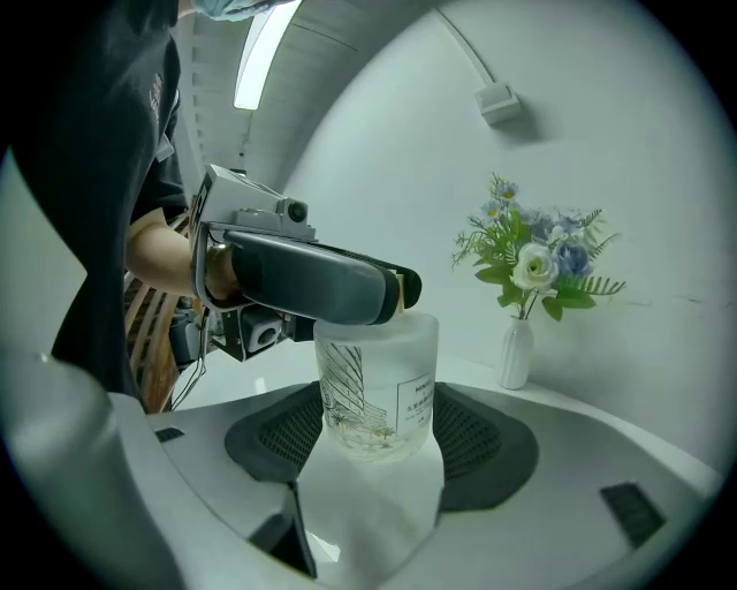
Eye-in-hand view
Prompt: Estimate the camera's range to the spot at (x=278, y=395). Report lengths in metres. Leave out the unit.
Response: 0.071

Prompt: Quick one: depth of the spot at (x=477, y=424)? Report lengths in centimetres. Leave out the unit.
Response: 5.3

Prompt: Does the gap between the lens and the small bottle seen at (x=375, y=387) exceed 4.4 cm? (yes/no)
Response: yes

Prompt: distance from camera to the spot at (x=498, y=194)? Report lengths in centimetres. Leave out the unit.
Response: 17.7

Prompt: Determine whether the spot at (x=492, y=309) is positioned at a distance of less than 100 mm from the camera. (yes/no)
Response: no

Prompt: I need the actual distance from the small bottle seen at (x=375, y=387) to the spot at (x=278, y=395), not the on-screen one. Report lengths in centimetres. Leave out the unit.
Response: 4.8

